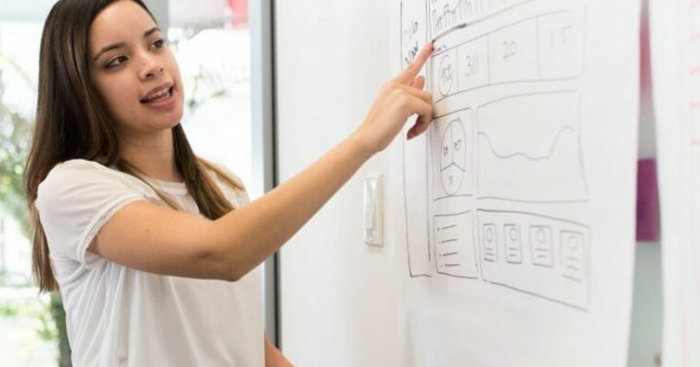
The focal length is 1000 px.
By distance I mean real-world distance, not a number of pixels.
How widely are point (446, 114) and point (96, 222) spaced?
46 centimetres

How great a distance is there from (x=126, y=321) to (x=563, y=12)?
753 mm

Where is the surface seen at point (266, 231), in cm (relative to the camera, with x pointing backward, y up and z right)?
(-116, -6, -10)

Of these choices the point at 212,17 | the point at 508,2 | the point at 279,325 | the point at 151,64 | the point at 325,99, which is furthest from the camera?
the point at 212,17

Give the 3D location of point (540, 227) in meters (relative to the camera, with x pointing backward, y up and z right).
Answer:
(-0.98, -0.04, 0.19)

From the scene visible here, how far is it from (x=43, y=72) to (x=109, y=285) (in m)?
0.32

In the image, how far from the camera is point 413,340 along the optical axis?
131 cm

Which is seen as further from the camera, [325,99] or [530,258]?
[325,99]

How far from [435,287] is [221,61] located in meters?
1.57

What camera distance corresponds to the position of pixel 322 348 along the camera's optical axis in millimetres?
1729

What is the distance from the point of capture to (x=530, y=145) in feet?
3.25

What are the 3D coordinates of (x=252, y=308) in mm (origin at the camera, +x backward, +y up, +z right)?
(-1478, -184, -143)

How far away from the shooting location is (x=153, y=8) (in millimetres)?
2448

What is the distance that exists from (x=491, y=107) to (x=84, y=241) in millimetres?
555

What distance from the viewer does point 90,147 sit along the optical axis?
141cm

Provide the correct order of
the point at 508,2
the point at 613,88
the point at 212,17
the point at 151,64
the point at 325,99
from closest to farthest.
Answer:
the point at 613,88 < the point at 508,2 < the point at 151,64 < the point at 325,99 < the point at 212,17

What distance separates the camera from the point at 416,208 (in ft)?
4.21

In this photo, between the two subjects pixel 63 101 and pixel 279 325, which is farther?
pixel 279 325

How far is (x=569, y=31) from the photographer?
36.0 inches

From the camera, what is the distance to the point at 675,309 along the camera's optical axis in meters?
0.79

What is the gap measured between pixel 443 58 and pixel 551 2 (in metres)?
0.26

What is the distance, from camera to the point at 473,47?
3.63 ft

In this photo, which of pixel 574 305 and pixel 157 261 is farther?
pixel 157 261
